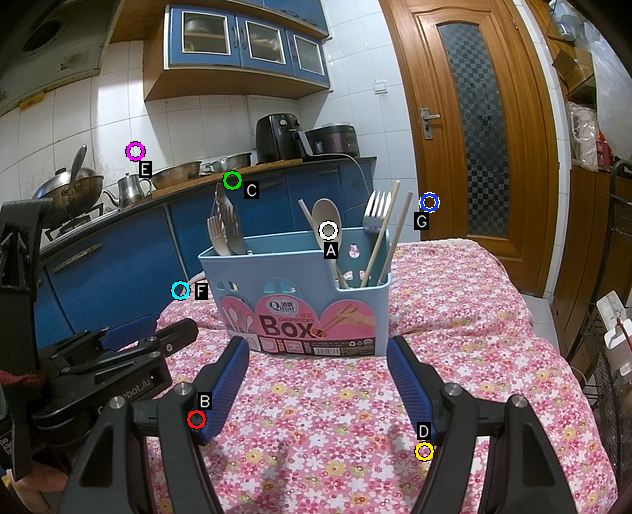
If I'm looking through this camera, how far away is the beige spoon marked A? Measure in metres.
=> 0.246 m.
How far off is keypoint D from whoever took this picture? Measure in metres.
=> 0.117 m.
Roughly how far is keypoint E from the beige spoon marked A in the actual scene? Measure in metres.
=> 1.120 m.
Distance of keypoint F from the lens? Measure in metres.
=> 0.635 m.
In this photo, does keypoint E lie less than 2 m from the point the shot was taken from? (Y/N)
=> Y.
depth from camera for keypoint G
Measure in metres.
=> 1.304 m.
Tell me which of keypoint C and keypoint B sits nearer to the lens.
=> Keypoint B.
